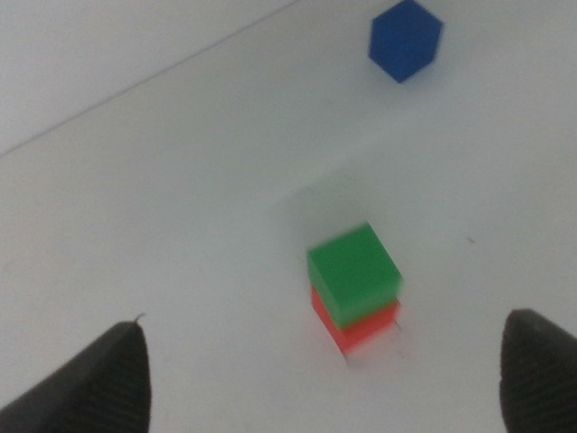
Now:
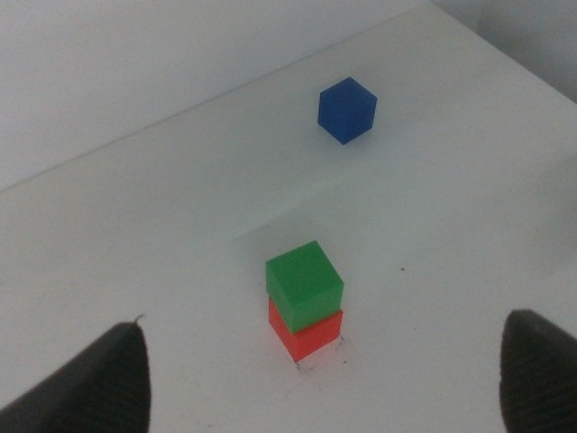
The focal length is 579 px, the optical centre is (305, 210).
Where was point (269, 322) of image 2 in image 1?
[312, 305]
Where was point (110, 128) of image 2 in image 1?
[129, 72]
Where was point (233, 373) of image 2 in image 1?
[272, 366]
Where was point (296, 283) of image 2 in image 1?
[342, 278]
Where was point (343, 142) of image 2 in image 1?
[399, 80]
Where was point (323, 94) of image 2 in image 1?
[375, 21]
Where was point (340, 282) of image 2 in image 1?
[395, 273]
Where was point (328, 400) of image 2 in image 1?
[381, 400]
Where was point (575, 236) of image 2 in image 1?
out of view
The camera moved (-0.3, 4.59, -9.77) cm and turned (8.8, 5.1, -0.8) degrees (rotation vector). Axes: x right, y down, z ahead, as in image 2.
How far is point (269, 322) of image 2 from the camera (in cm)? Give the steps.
In image 1: (312, 305)
Lens distortion: small
Without the rotation = (312, 305) rotated by (-8.8, -5.1, 0.8) degrees = (258, 400)
Disparity in y = 400 − 322 = 78 px
Pixels from centre = 400 − 210 = 190 px
Depth = (focal length × move down − pixels from centre × move ahead) / disparity = (579 × 4.59 − 190 × (-9.77)) / 78 = (2657.61 − (-1856.3)) / 78 = 4513.91 / 78 = 57.9 cm
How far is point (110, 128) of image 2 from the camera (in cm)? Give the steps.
In image 1: (129, 72)
Lens distortion: small
Without the rotation = (129, 72) rotated by (-8.8, -5.1, 0.8) degrees = (77, 158)
Disparity in x = 77 − 110 = -33 px
Pixels from centre = 77 − 305 = -228 px
Depth = (focal length × move right − pixels from centre × move ahead) / disparity = (579 × (-0.3) − (-228) × (-9.77)) / (-33) = (-173.7 − 2227.56) / (-33) = -2401.26 / (-33) = 72.8 cm
